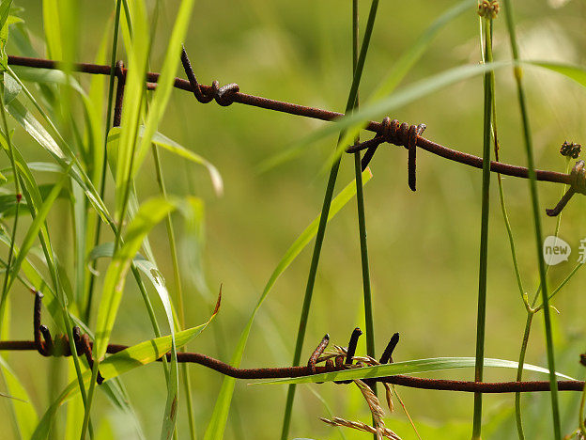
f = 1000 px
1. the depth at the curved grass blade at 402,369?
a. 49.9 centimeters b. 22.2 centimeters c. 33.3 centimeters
a.
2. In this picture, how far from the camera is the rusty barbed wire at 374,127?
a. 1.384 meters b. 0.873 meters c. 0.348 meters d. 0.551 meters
d.
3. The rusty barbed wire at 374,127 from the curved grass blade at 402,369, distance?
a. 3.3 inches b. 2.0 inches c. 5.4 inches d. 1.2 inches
c.
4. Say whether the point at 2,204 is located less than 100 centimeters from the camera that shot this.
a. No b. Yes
b.
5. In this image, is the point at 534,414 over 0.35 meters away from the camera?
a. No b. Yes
b.
